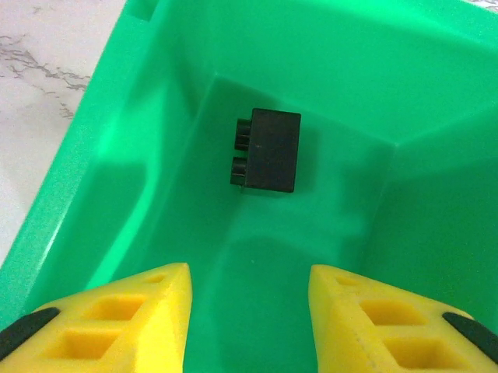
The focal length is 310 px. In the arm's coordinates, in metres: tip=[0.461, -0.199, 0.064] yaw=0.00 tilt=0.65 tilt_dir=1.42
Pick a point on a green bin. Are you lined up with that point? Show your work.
Green bin: pixel (390, 81)
Where the gripper would land if it went straight down: (240, 261)
Error right in the picture ≈ 0.047 m
Error up in the picture ≈ 0.066 m
Picture right, in the arm's axes = (cos(yaw), sin(yaw)) = (cos(0.00), sin(0.00)) = (1.000, 0.000)
Picture up, in the arm's axes = (-sin(yaw), cos(yaw)) = (0.000, 1.000)
Move = error right × picture right + error up × picture up = 0.047 × (1.000, 0.000) + 0.066 × (0.000, 1.000) = (0.047, 0.066) m
New position = tip + move = (0.461, -0.199) + (0.047, 0.066) = (0.508, -0.133) m
Length of the move = √(0.047² + 0.066²) = 0.081 m
Lined up (within 0.02 m)? 0.081 ≥ 0.02, so no
